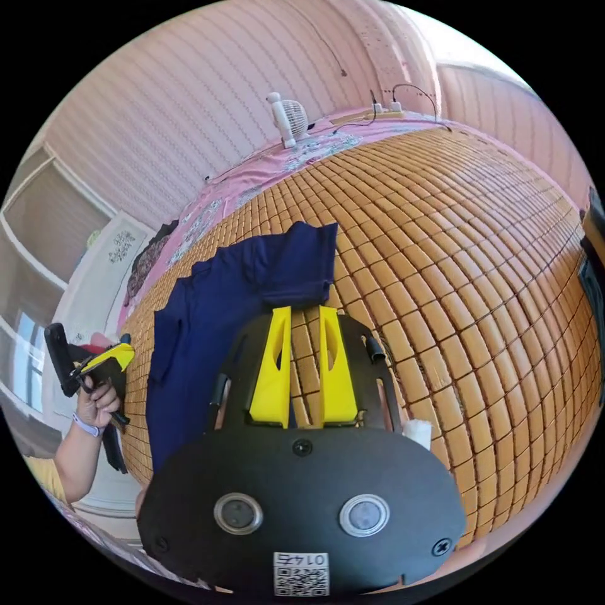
(1) What depth does the camera see the spot at (442, 403) at?
1: 7 centimetres
2: 11 centimetres
Solution: 2
(2) Of the spot at (179, 209) and the spot at (317, 193), which has the smaller depth?
1: the spot at (317, 193)
2: the spot at (179, 209)
Solution: 1
(3) Need to know the nearer one: the spot at (435, 293) or the spot at (263, 188).
1: the spot at (435, 293)
2: the spot at (263, 188)
Solution: 1
(4) I want to know how far the spot at (178, 397) is from the camera.
1: 16 centimetres
2: 26 centimetres
Solution: 2
(5) Camera distance of the spot at (186, 325)?
1: 57 centimetres
2: 33 centimetres
3: 19 centimetres
4: 11 centimetres
Solution: 2
